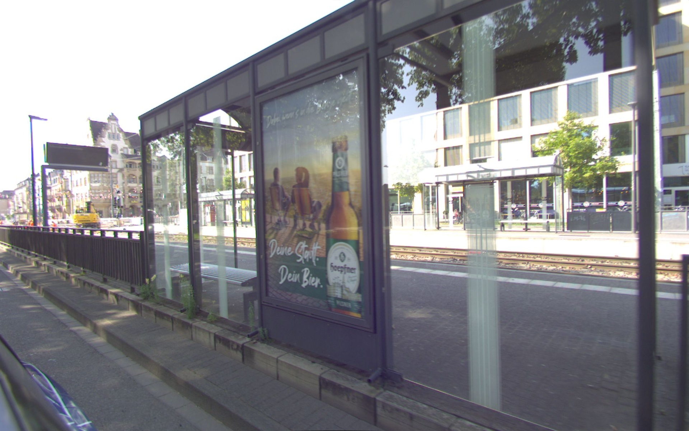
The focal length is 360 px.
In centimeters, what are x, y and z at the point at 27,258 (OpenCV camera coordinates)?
(-981, 136, 1127)

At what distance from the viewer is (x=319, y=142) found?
276 cm

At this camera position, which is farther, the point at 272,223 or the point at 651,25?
the point at 272,223

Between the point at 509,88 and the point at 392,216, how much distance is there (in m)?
0.93

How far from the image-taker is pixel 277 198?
3.08 metres

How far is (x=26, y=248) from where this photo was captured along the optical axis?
1214 cm

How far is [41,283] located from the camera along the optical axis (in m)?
7.91

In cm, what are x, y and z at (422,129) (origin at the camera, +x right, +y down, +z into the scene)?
(51, -51, 219)

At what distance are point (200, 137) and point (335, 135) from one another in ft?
12.7

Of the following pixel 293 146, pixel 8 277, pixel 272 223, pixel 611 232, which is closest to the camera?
pixel 293 146

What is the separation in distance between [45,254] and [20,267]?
64.5 inches

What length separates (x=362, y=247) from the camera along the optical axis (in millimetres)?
15016

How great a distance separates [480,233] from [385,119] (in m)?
0.93

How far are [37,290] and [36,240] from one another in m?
4.53

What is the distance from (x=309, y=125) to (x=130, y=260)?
13.8ft

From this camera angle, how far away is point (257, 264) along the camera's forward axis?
763 centimetres

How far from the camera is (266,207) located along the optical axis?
3190mm

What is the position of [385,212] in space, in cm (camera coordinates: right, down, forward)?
(30, -1, 230)

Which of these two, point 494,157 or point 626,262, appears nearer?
point 494,157

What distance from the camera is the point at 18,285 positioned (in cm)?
860

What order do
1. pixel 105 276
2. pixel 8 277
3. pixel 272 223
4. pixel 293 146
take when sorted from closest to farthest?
pixel 293 146, pixel 272 223, pixel 105 276, pixel 8 277

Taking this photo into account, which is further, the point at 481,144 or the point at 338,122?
the point at 338,122

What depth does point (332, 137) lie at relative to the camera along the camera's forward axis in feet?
8.79
